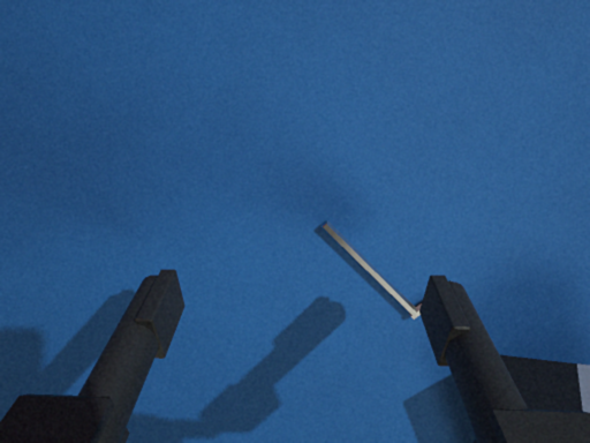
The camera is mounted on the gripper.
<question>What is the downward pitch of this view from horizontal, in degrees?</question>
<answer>69</answer>
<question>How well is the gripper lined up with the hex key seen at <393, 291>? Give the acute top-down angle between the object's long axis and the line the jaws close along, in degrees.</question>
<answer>45</answer>
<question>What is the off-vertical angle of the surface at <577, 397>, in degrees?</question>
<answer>0</answer>
